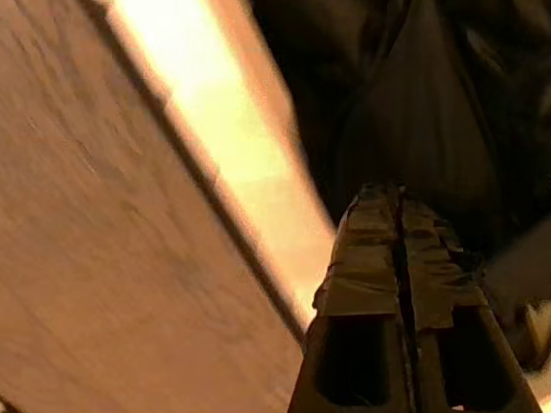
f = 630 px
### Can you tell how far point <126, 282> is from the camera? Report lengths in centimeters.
The camera is 62.8 cm from point <126, 282>.

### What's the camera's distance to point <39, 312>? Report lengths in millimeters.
617 mm from the camera.

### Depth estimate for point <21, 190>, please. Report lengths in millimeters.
Its depth is about 567 mm.

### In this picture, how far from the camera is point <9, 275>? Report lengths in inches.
Looks like 23.4 in.

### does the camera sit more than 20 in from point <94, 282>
yes

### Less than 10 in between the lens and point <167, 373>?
no

